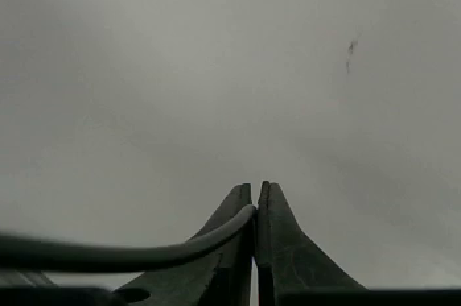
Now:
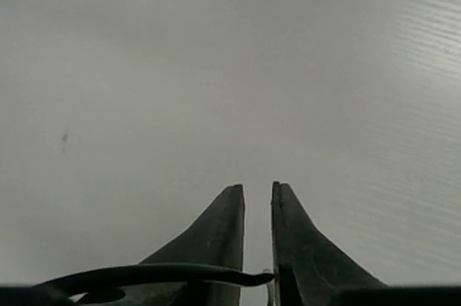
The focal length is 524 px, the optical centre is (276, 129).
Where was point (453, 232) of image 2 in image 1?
out of view
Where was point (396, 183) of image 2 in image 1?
out of view
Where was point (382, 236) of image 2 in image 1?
out of view
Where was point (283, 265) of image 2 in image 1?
on the gripper
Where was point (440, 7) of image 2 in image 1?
out of view
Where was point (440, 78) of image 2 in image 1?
out of view
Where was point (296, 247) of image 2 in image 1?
on the gripper
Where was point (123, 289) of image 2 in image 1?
on the gripper
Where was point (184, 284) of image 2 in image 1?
on the gripper
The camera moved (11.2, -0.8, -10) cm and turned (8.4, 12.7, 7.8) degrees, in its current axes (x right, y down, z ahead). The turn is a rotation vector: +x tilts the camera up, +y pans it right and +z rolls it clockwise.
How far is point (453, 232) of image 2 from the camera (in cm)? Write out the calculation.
Same point in image 1: out of view, so can't triangulate
Depth by eye: about 27.4 cm
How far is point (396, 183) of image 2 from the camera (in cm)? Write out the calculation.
Same point in image 1: out of view, so can't triangulate
Depth by eye: about 28.1 cm
